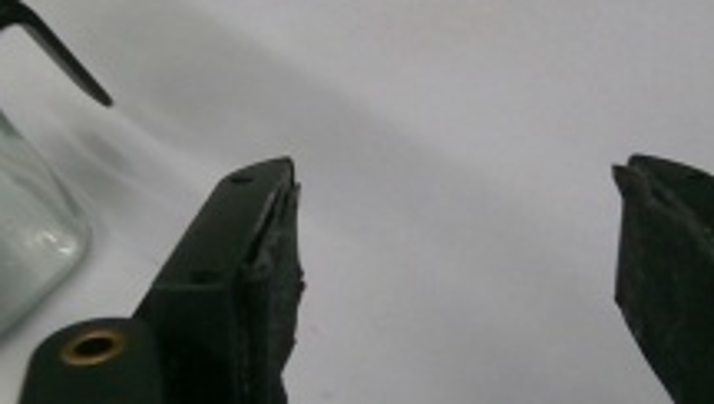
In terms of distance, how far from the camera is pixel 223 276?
73 millimetres

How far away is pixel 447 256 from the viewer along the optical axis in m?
0.226

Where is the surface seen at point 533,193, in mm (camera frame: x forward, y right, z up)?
(235, 59, 3)

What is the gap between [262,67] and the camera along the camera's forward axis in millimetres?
282

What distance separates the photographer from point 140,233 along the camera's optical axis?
0.245 metres

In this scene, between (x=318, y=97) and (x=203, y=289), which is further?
(x=318, y=97)

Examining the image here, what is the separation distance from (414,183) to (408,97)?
3.9 cm

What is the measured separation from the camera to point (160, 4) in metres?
0.311

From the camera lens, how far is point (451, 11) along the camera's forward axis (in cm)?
28.7

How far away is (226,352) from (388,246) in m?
0.161

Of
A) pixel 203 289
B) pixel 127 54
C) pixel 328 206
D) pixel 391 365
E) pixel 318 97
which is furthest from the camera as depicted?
pixel 127 54

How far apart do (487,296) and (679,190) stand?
0.134 metres

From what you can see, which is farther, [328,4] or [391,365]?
[328,4]

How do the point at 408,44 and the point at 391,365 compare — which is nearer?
the point at 391,365

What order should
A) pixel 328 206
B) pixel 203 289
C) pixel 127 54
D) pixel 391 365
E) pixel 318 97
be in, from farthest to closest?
pixel 127 54
pixel 318 97
pixel 328 206
pixel 391 365
pixel 203 289

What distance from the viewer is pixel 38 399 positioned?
63mm

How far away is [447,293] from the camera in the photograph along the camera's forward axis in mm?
219

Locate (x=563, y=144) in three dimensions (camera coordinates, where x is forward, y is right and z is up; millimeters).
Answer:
(244, 72, 20)

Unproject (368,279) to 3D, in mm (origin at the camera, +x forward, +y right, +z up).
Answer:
(225, 4, -24)

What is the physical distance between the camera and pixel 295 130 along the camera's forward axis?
26.2 cm

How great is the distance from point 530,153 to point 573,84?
0.037 meters

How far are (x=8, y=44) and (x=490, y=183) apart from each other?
21.3 centimetres

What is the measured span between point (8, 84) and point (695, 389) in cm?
28.8
